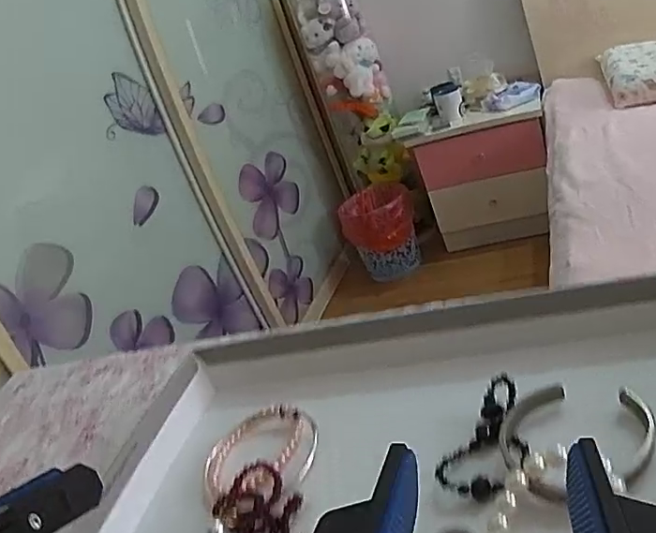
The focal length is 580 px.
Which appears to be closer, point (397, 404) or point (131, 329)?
point (397, 404)

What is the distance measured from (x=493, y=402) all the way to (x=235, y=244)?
149.6 cm

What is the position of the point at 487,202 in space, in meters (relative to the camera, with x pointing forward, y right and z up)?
(1.912, 0.537, 0.221)

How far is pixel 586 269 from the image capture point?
88.0cm

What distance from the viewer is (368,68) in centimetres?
201.6

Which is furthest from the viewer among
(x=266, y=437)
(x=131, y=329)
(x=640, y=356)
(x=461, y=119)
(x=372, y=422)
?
(x=461, y=119)

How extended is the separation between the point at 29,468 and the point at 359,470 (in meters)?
0.322

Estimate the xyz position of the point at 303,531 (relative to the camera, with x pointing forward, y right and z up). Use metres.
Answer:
(0.250, -0.017, -0.121)

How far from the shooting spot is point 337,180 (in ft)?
7.816

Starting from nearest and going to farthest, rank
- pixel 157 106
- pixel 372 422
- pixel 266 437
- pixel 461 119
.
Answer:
pixel 372 422
pixel 266 437
pixel 157 106
pixel 461 119

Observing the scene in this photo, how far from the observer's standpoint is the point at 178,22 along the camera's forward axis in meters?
1.596

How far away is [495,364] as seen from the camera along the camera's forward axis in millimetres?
291

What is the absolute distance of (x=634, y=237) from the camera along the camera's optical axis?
2.936 ft

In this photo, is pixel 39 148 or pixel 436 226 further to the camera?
pixel 436 226

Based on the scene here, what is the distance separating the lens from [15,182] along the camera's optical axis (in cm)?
109.4

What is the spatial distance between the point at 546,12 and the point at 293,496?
6.420 ft

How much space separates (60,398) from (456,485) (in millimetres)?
433

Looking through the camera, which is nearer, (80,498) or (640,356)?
(80,498)

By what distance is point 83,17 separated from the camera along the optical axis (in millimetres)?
1293

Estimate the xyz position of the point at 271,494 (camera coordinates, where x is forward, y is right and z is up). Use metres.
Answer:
(0.271, -0.032, -0.110)

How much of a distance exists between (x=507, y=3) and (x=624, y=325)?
194.9 centimetres

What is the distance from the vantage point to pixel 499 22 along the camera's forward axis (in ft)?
6.306

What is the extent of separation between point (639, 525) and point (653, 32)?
207.5 cm
